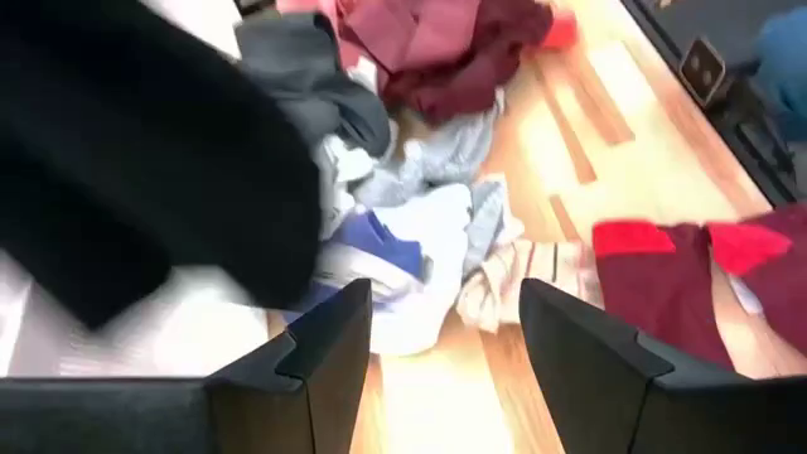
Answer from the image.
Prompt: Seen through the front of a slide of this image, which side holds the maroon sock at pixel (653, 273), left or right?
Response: right

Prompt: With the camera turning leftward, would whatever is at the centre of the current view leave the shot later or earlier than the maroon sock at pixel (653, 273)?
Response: later

